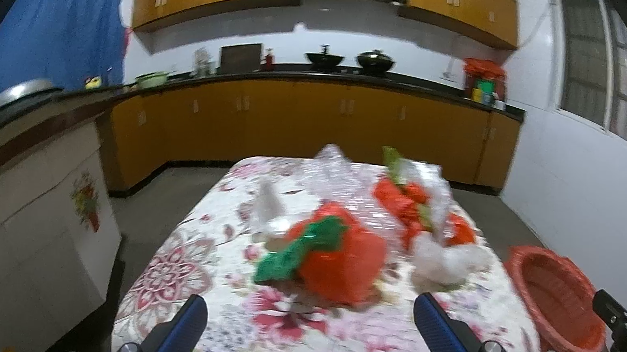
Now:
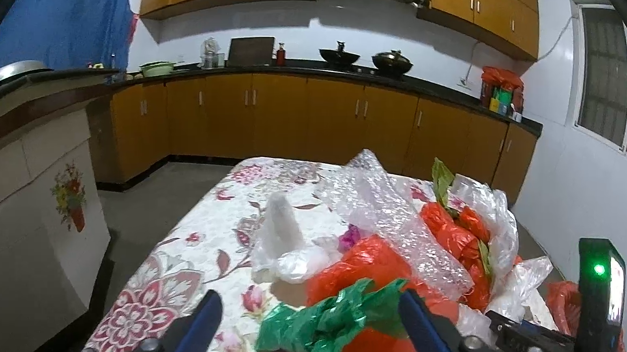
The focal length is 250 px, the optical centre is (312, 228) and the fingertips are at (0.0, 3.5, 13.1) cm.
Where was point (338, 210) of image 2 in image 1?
[311, 189]
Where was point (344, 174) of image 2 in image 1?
[313, 163]
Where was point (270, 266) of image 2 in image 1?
[263, 229]
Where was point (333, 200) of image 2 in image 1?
[307, 182]
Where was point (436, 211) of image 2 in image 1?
[385, 186]
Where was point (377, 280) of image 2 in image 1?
[324, 218]
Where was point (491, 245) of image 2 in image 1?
[427, 206]
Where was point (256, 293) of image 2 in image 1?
[253, 249]
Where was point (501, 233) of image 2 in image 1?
[433, 196]
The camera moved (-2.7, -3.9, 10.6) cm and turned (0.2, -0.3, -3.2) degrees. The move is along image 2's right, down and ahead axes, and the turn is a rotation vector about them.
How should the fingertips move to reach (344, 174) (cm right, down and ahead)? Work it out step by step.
Match in image 1: (313, 163)
Lens distortion: small
Without the rotation = (313, 163) rotated by (-0.2, 0.3, 3.2) degrees = (318, 164)
Shift in x = 318 − 344 = -26 px
Pixels from centre = 318 − 312 = 6 px
Depth = (focal length × move right − pixels from centre × move ahead) / shift = (250 × (-2.7) − 6 × 10.6) / (-26) = (-675 − 63.6) / (-26) = -738.6 / (-26) = 28.4 cm
Right of the camera ≈ 3.7 cm
Down from the camera ≈ -6.3 cm
Offset = (right, down, depth) − fingertips = (3.7, -6.3, 28.4) − (0.0, 3.5, 13.1) = (3.7, -9.8, 15.3) cm
Between the fingers? no
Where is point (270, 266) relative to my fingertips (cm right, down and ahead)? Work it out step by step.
Match in image 1: (263, 229)
Lens distortion: small
Without the rotation = (263, 229) rotated by (-0.2, 0.3, 3.2) degrees = (264, 227)
Shift in y = 227 − 266 = -39 px
Pixels from centre = 227 − 228 = -1 px
Depth = (focal length × move down − pixels from centre × move ahead) / shift = (250 × (-3.9) − (-1) × 10.6) / (-39) = (-975 − (-10.6)) / (-39) = -964.4 / (-39) = 24.7 cm
Right of the camera ≈ -4.2 cm
Down from the camera ≈ 3.9 cm
Offset = (right, down, depth) − fingertips = (-4.2, 3.9, 24.7) − (0.0, 3.5, 13.1) = (-4.2, 0.4, 11.6) cm
Between the fingers? no
